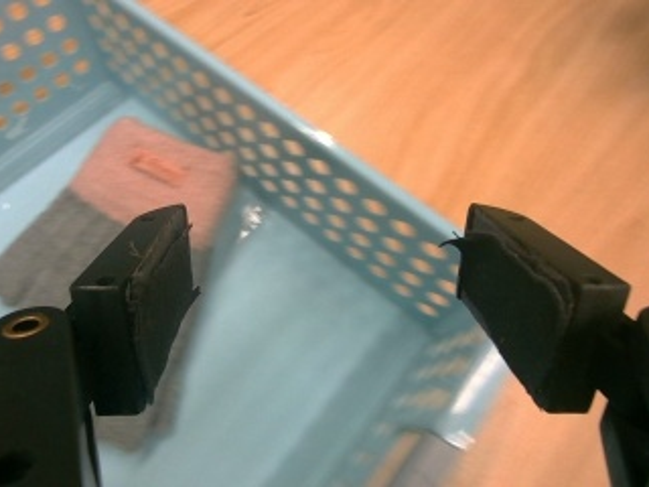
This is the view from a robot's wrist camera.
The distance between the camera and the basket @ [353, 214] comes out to 20.4 cm.
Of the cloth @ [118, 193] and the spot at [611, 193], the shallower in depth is the cloth @ [118, 193].
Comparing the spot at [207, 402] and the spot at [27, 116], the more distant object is the spot at [27, 116].
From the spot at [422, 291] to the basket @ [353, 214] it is 4.9 cm.
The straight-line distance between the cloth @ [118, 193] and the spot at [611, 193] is 29.6 cm.
